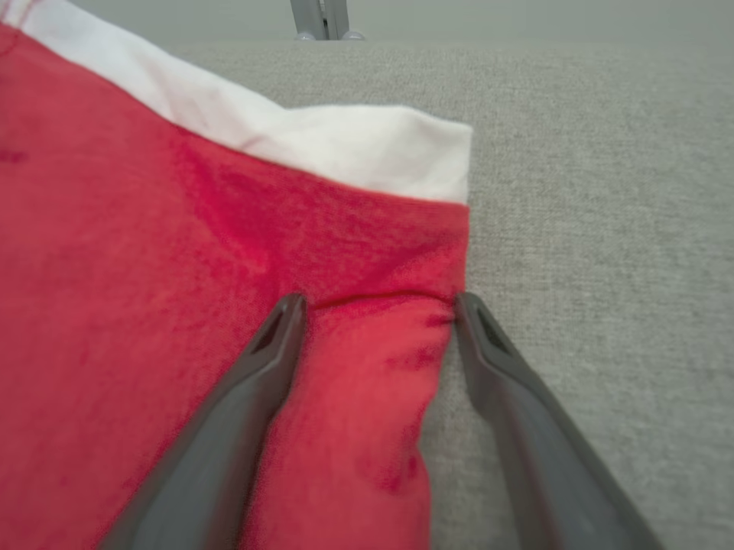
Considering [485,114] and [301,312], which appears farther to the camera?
[485,114]

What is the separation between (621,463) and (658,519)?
0.011 metres

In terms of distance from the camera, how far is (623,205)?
0.384 ft

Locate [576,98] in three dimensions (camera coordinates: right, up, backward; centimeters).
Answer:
(8.8, 7.4, -15.7)

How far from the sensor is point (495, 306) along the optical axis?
99mm

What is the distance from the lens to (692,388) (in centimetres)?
8.4

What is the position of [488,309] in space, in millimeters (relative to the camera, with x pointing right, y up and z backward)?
(30, -9, -94)

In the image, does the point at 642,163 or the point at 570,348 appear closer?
the point at 570,348

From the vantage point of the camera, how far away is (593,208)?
11.7 centimetres

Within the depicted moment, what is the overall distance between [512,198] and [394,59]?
0.377 feet

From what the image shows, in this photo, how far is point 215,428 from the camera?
0.224ft

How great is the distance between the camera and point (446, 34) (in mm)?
488

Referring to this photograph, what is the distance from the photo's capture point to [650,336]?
91mm

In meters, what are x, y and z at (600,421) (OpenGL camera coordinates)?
(0.050, -0.032, -0.081)

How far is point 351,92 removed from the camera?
0.553 ft

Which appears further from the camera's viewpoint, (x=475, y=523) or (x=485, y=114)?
(x=485, y=114)

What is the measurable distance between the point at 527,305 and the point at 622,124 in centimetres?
9.7

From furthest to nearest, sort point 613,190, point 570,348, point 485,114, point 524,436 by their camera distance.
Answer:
point 485,114
point 613,190
point 570,348
point 524,436

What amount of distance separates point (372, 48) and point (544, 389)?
0.196 meters

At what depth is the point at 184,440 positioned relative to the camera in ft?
0.214

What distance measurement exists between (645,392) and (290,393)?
80 millimetres

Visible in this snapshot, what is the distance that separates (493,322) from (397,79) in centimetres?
13.6

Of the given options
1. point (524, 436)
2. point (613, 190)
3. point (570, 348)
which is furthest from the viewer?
point (613, 190)
